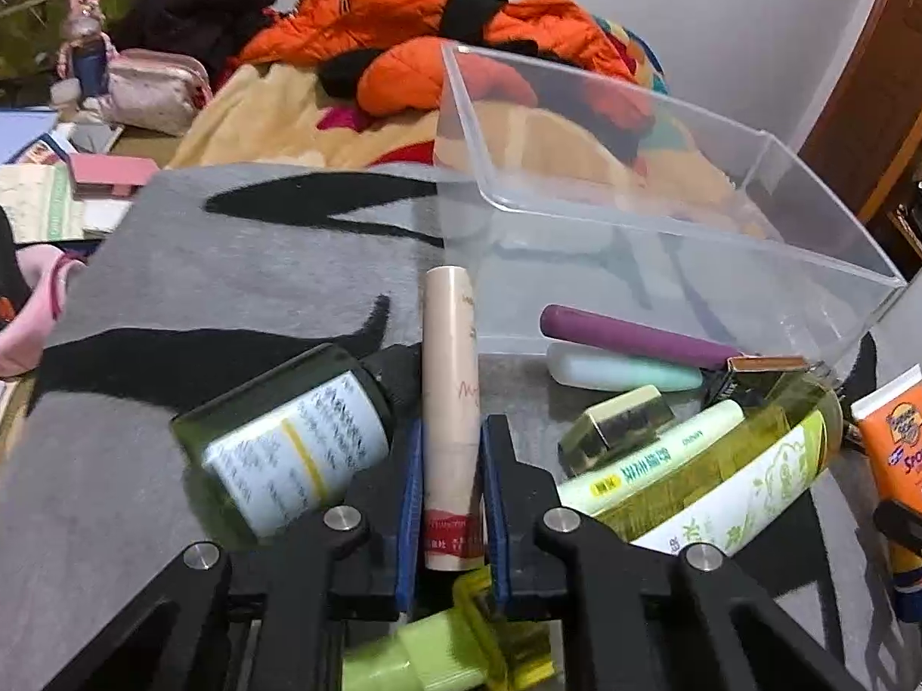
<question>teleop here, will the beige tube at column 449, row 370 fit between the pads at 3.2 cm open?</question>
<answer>Yes.</answer>
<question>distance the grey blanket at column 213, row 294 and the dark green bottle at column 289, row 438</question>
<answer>About 9.9 cm.</answer>
